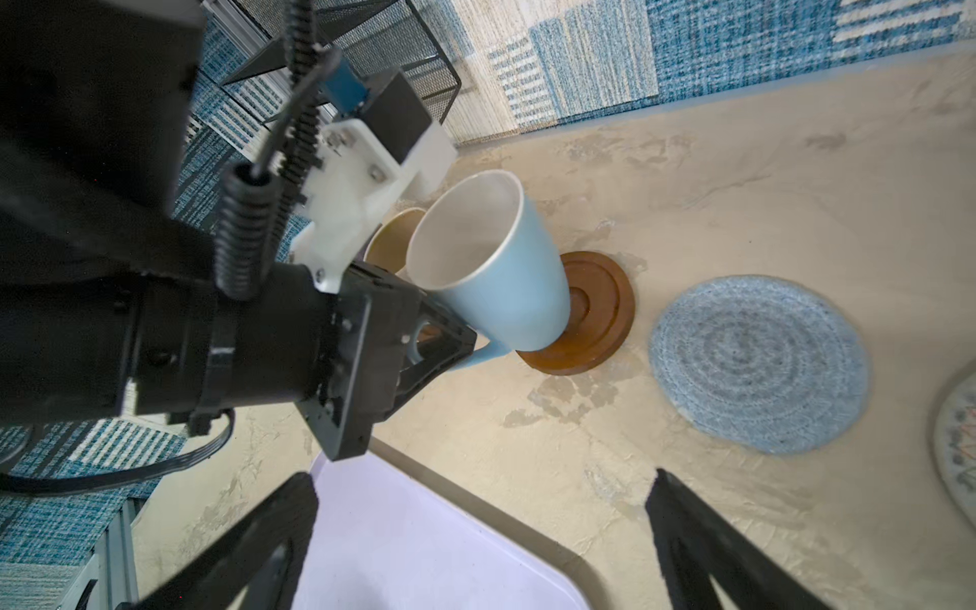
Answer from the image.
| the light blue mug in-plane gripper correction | Right: 0.3 inches, up: 0.8 inches. |
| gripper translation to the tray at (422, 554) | Left: 1.7 inches, down: 7.6 inches, forward: 3.6 inches. |
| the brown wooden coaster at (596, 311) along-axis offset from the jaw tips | 7.2 inches. |
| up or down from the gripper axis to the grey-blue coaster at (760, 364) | Down. |
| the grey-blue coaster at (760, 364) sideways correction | Right: 6.6 inches. |
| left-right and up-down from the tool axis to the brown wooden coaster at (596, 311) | Right: 3.8 inches, down: 1.8 inches. |
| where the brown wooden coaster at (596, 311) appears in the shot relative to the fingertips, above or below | Above. |
